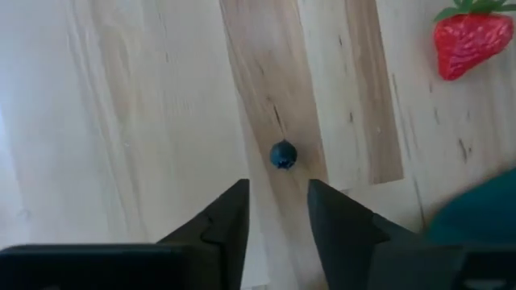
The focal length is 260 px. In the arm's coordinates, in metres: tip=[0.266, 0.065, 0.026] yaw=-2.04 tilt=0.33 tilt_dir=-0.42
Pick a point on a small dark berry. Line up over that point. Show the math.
Small dark berry: at (284, 152)
Spot straight below the gripper: (279, 179)
Offset right in the picture: about 0.002 m
Offset up in the picture: about 0.016 m
Picture right, in the arm's axes = (cos(yaw), sin(yaw)) = (cos(-2.04), sin(-2.04)) = (-0.452, -0.892)
Picture up, in the arm's axes = (-sin(yaw), cos(yaw)) = (0.892, -0.452)
Move = offset right * picture right + offset up * picture up = 0.002 * (-0.452, -0.892) + 0.016 * (0.892, -0.452) = (0.013, -0.009) m
New position = tip + move = (0.266, 0.065) + (0.013, -0.009) = (0.279, 0.056) m
Length of the move = sqrt(0.013^2 + (-0.009)^2) = 0.016 m
Lined up to begin with (within 0.02 m)? 0.016 < 0.02, so yes
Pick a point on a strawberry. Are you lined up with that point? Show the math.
Strawberry: at (473, 31)
Spot straight below the gripper: (279, 179)
Offset right in the picture: about 0.093 m
Offset up in the picture: about 0.074 m
Picture right, in the arm's axes = (cos(yaw), sin(yaw)) = (cos(-2.04), sin(-2.04)) = (-0.452, -0.892)
Picture up, in the arm's axes = (-sin(yaw), cos(yaw)) = (0.892, -0.452)
Move = offset right * picture right + offset up * picture up = 0.093 * (-0.452, -0.892) + 0.074 * (0.892, -0.452) = (0.024, -0.116) m
New position = tip + move = (0.266, 0.065) + (0.024, -0.116) = (0.290, -0.051) m
Length of the move = sqrt(0.024^2 + (-0.116)^2) = 0.118 m
Lined up (within 0.02 m)? 0.118 >= 0.02, so no
